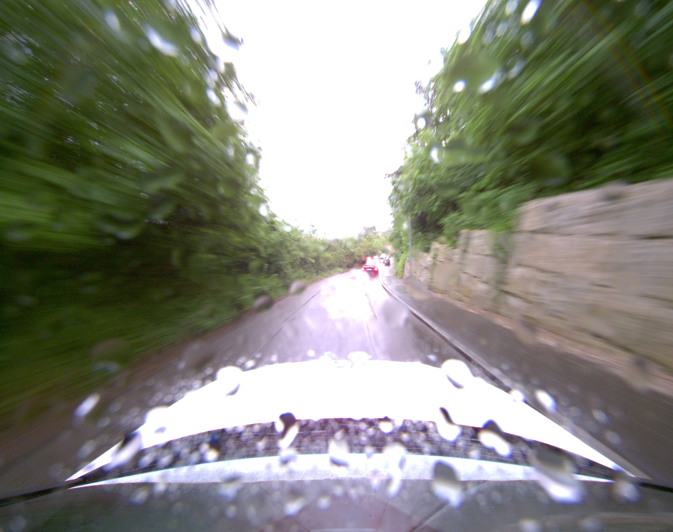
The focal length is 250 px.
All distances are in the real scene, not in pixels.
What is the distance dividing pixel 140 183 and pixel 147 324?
2272 mm

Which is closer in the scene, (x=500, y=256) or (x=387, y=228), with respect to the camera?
(x=500, y=256)

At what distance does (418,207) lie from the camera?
43.6ft

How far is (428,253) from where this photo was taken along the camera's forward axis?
13.5 m

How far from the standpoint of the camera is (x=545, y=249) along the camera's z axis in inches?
188

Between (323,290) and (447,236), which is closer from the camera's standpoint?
(447,236)

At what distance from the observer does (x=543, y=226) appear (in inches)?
192

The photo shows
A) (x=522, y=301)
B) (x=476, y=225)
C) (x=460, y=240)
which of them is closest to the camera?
(x=522, y=301)

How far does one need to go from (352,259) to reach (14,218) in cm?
3912

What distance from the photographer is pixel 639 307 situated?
311 centimetres

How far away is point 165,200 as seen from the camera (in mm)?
4107

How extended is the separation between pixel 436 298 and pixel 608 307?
5.75 meters

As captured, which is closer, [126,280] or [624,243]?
[624,243]

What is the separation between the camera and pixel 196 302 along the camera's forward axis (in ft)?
19.6

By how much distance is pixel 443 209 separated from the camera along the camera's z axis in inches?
623

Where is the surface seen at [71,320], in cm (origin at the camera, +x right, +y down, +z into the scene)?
(-342, 70, 320)

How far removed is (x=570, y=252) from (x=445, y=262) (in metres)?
5.87

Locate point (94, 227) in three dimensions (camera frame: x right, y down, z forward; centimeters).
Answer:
(-298, -44, 304)

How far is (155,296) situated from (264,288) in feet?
15.6

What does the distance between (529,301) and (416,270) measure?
9.42 m

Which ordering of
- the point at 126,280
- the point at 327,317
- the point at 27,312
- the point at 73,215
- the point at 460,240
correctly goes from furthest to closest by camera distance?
the point at 460,240 > the point at 327,317 > the point at 126,280 > the point at 27,312 > the point at 73,215

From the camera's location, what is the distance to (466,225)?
8.64 metres

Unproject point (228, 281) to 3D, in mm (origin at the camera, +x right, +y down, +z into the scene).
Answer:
(-3355, 502, 7520)
